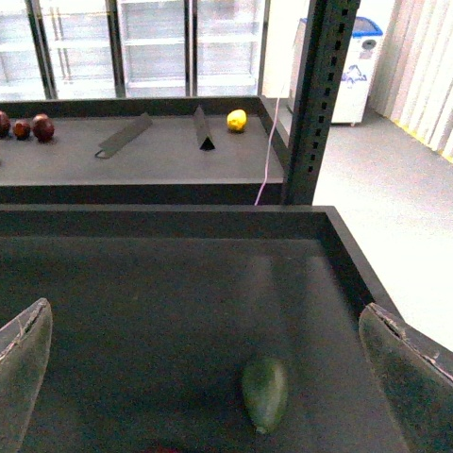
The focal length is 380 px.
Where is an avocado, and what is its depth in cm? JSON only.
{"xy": [265, 393], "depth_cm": 46.3}
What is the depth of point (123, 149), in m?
1.196
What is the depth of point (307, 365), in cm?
53.0
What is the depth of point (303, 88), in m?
0.667
